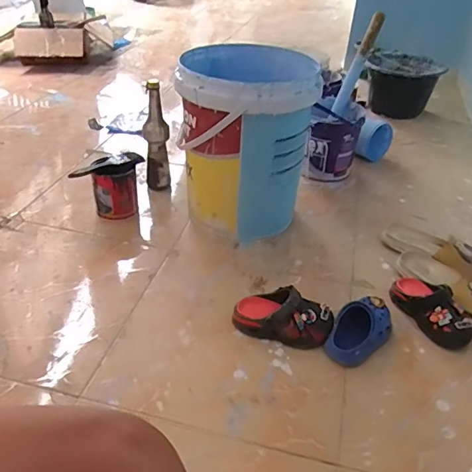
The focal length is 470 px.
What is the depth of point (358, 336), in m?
0.816
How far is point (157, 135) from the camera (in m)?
1.198
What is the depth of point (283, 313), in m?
0.827
